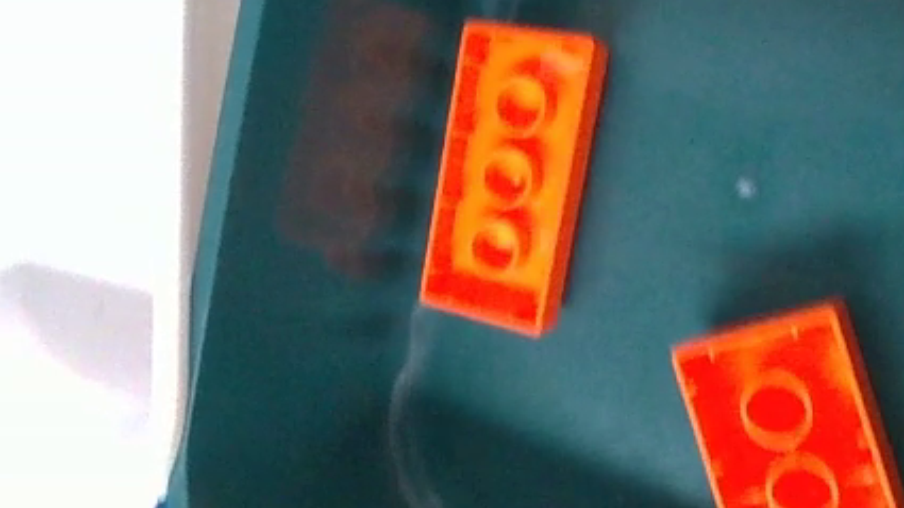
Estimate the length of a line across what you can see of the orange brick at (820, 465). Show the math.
True size ≈ 3.3 cm
Edge pixels: (715, 497), (886, 446)
Size in pixels = √((886 - 715)² + (497 - 446)²) = 178 px
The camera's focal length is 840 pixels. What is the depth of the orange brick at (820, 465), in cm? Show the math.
Distance from the camera = focal length × true size / size in pixels = 840 × 3.3 / 178 = 15.6 cm
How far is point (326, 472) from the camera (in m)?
0.195
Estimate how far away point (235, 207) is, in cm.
15.6
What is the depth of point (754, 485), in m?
0.159
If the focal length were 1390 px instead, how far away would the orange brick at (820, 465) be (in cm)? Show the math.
Distance from the camera = focal length × true size / size in pixels = 1390 × 3.3 / 178 = 25.8 cm
